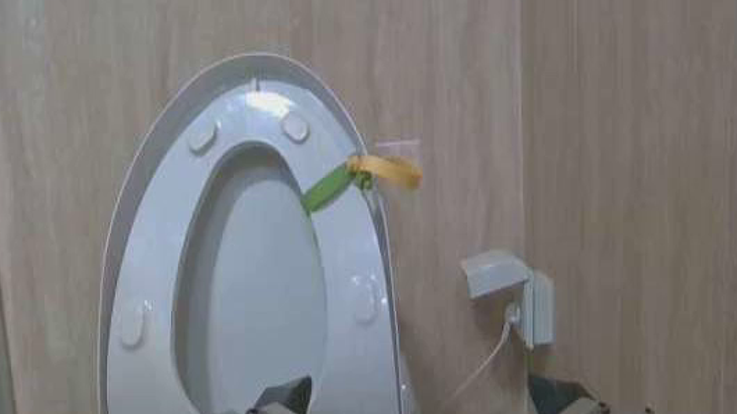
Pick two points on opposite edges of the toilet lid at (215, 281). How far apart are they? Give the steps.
Real span ≈ 36.7 cm
Endpoints: (101, 292), (389, 266)
Span in the image = √((389 − 101)² + (292 − 266)²) = 289 px
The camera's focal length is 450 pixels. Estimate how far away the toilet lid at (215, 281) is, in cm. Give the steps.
Depth = focal length × real span ÷ span in the image = 450 × 36.7 ÷ 289 = 57.1 cm
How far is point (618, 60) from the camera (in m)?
0.57
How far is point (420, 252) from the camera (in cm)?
94.4
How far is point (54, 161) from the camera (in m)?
0.86
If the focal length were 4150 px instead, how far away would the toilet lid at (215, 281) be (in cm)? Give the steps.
Depth = focal length × real span ÷ span in the image = 4150 × 36.7 ÷ 289 = 527.0 cm
